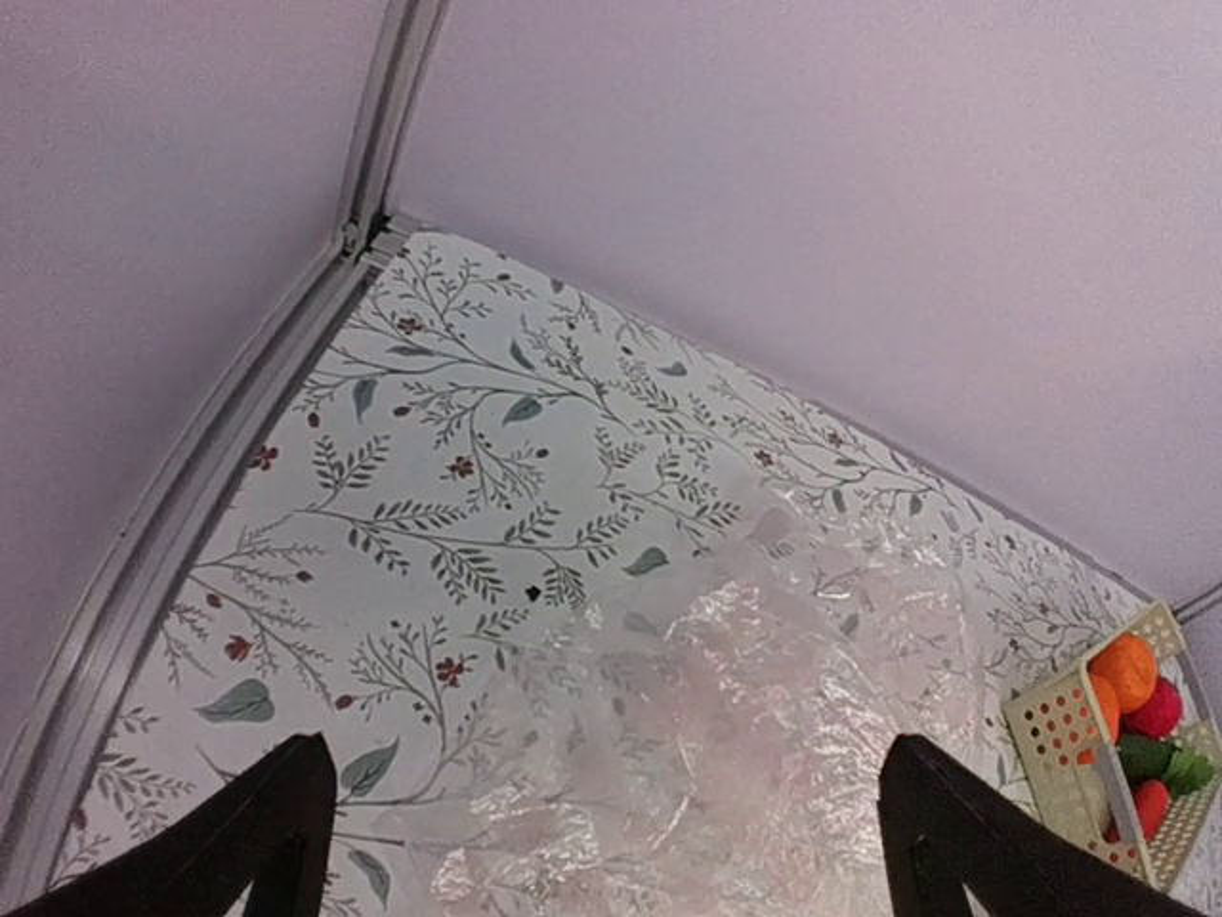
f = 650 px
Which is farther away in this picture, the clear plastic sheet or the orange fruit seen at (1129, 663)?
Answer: orange fruit
